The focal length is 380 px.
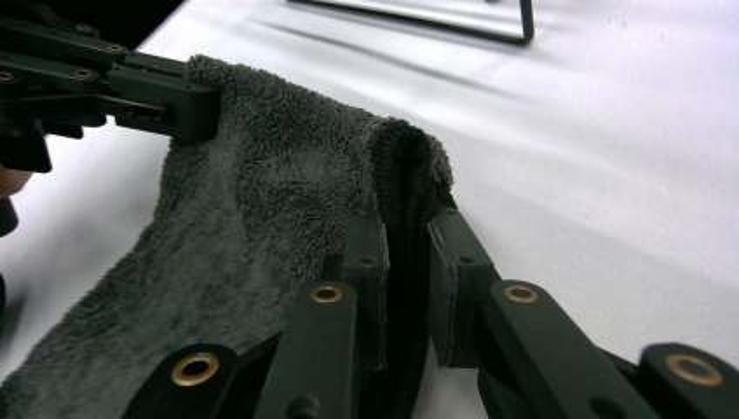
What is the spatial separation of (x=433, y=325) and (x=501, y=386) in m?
0.03

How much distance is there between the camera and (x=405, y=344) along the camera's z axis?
9.2 cm

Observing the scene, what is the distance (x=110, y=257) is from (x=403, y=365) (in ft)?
0.67

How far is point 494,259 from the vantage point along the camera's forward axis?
126mm

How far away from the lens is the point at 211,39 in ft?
1.00

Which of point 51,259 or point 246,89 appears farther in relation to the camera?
point 51,259

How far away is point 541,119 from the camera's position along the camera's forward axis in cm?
14.4

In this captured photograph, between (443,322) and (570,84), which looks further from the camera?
(570,84)

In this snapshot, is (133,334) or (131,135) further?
(131,135)

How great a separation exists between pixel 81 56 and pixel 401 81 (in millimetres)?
140

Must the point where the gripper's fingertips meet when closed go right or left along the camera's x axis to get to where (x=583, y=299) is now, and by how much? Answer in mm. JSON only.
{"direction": "right", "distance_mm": 53}

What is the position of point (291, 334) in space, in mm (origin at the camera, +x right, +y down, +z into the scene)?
(-12, 20, 59)

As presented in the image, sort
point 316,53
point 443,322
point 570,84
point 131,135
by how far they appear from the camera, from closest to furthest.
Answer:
point 443,322 → point 570,84 → point 316,53 → point 131,135

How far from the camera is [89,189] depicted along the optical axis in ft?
0.89

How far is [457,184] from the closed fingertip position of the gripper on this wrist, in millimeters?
45

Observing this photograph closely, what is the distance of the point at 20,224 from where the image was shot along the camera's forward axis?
11.43 inches

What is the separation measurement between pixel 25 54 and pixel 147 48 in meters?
0.23

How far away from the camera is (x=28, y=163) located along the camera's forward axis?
0.16m

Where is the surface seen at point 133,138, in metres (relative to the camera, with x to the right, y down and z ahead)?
(-0.175, -0.052, 0.280)

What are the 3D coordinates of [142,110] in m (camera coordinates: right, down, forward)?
(-0.093, -0.040, 0.155)

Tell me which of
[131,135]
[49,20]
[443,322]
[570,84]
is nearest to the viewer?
[443,322]

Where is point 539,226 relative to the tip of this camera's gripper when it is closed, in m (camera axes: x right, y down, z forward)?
(0.048, -0.001, 0.013)

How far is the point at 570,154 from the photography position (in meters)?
0.13

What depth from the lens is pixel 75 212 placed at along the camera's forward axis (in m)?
0.26

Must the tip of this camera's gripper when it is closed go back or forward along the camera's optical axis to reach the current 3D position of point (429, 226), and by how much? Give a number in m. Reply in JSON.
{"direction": "back", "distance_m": 0.019}

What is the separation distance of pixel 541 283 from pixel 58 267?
278 mm

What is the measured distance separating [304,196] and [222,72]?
0.07 metres
